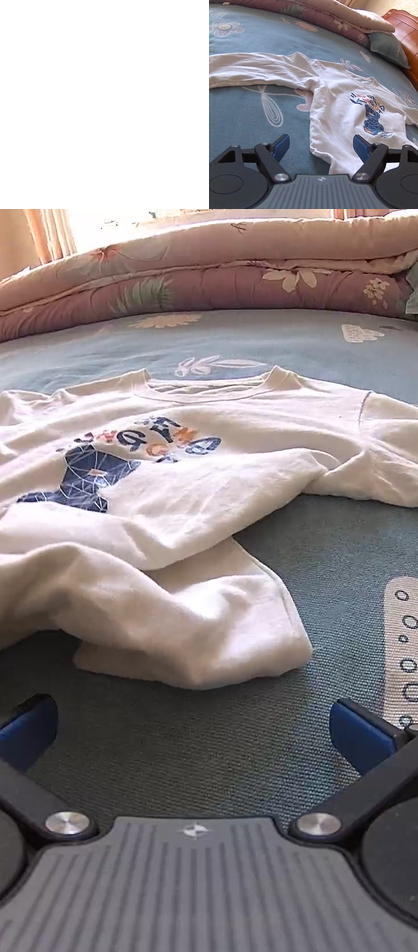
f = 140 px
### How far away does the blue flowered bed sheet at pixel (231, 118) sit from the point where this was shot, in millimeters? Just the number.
201

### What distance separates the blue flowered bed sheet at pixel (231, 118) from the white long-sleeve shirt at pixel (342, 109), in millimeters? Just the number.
245

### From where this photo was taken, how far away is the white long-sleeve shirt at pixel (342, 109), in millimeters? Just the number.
330

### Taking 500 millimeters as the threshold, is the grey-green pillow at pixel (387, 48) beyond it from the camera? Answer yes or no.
Yes.

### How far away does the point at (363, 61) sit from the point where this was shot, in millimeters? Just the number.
669

